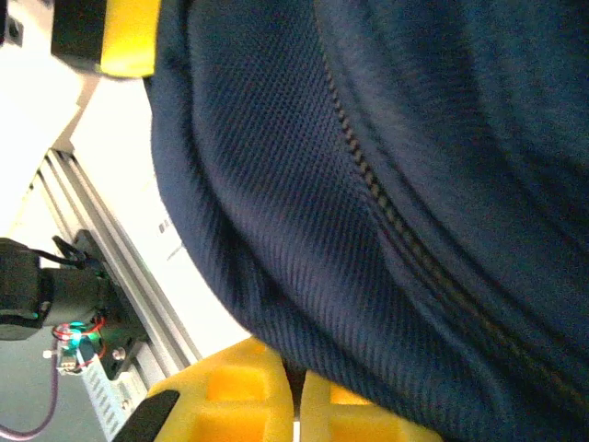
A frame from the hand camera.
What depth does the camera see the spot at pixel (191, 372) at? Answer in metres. 0.069m
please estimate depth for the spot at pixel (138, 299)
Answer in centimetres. 39.4cm
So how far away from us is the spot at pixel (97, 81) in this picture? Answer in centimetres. 55.9cm
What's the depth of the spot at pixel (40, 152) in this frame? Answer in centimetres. 59.5cm
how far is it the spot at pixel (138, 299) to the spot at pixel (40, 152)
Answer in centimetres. 37.9cm
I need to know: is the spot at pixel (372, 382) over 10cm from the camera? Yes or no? No
